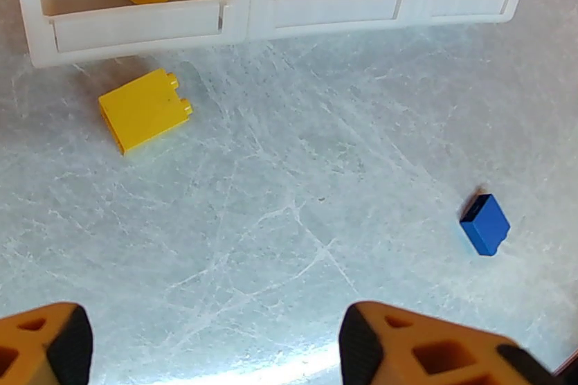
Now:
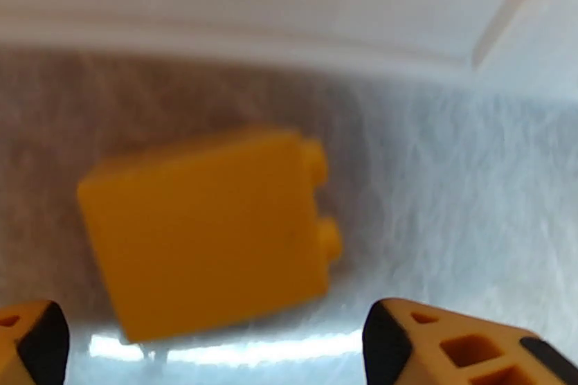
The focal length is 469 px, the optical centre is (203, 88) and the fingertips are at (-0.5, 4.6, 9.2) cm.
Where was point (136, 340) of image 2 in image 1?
[126, 149]
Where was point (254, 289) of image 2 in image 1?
[161, 120]
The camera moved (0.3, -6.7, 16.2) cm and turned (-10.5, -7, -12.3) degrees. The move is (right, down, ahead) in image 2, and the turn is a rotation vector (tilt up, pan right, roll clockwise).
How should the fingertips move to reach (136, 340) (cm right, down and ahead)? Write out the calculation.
Match in image 1: (126, 149)
Lens distortion: too large to triangulate
Depth by eye: about 7.4 cm
Right of the camera: about -1.2 cm
Down from the camera: about 4.5 cm
Offset = (right, down, depth) - fingertips = (-1.2, 4.5, 7.4) - (-0.5, 4.6, 9.2) = (-0.7, -0.1, -1.8) cm
Is that point where the fingertips would close? yes
